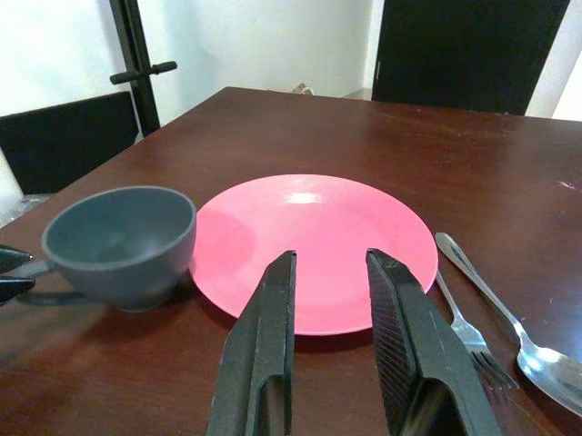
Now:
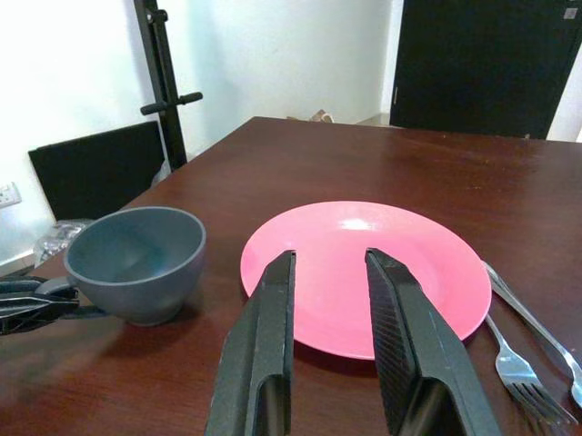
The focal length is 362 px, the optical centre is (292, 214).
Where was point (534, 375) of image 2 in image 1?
[484, 343]
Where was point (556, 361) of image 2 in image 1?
[507, 329]
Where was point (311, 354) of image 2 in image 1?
hidden
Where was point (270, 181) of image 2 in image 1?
[239, 153]
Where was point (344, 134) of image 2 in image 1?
[318, 107]
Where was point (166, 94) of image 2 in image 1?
[138, 62]
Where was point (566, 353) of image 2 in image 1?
[516, 323]
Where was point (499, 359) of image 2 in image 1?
[453, 329]
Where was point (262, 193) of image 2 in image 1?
[230, 166]
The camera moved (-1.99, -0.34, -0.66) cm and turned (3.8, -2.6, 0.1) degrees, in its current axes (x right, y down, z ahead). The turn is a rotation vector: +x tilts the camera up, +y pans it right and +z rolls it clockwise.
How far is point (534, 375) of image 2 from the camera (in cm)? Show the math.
Same point in image 1: (484, 343)
Lens distortion: small
With the camera's turn undone = (484, 343) rotated by (-3.8, 2.6, -0.1) degrees = (511, 374)
Parallax in x = 511 - 534 = -23 px
Pixels from centre = 511 - 292 = 219 px
Depth = (focal length * move right - pixels from centre * move ahead) / parallax = (362 * (-1.99) - 219 * (-0.66)) / (-23) = (-720.38 - (-144.54)) / (-23) = -575.84 / (-23) = 25.0 cm
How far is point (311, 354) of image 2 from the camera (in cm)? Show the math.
Same point in image 1: hidden, so can't triangulate
Depth by eye ~ 26.7 cm
